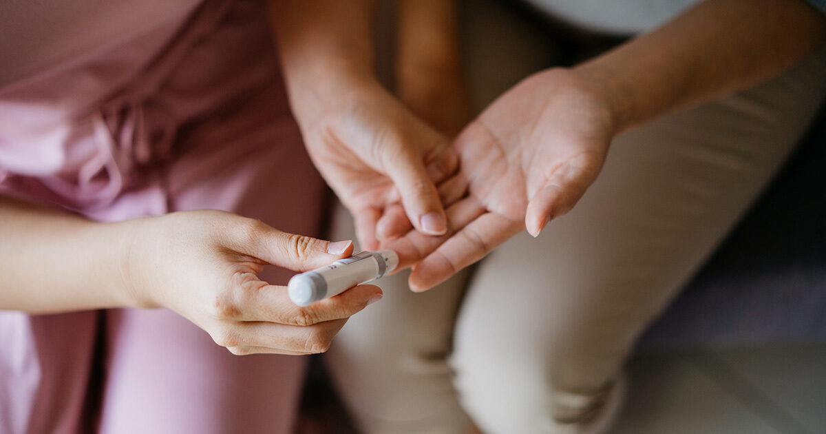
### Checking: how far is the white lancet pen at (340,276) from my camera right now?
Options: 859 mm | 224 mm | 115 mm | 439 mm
439 mm

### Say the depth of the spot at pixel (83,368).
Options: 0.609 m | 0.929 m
0.609 m

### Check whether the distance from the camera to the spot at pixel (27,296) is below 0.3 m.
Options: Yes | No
No

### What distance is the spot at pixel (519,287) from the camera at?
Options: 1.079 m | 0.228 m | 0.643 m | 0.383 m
0.643 m

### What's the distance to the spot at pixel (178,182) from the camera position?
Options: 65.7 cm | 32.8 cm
65.7 cm

